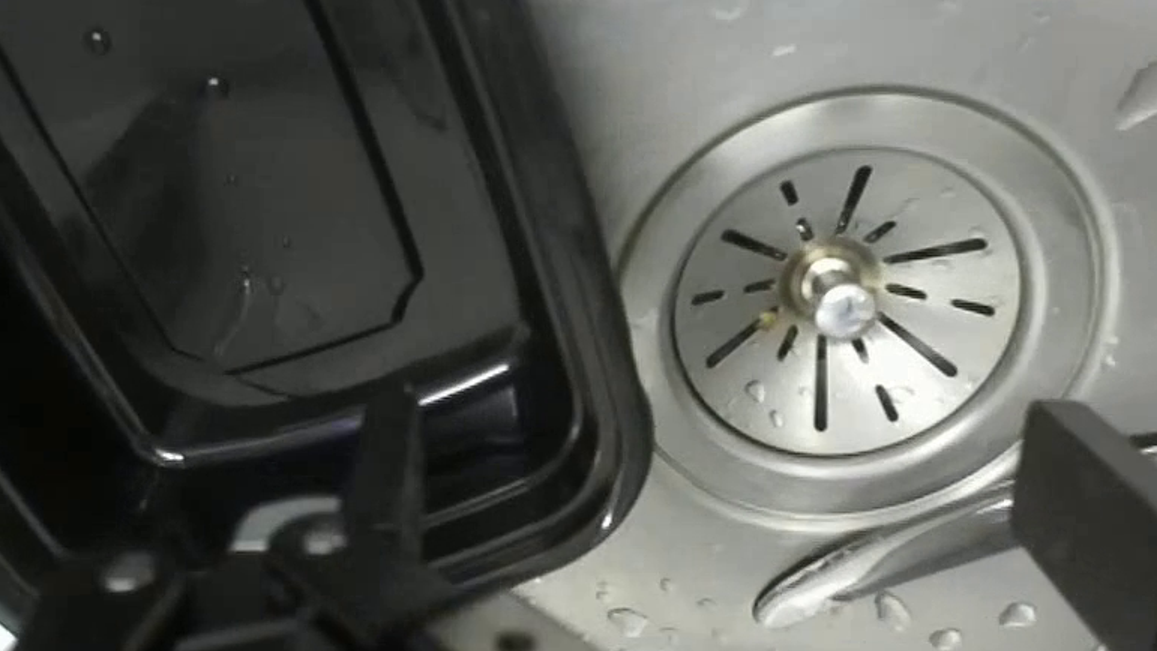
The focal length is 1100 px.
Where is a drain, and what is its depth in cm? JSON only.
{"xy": [847, 282], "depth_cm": 25.2}
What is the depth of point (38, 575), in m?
0.232
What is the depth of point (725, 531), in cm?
28.6
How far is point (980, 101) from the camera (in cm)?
23.1
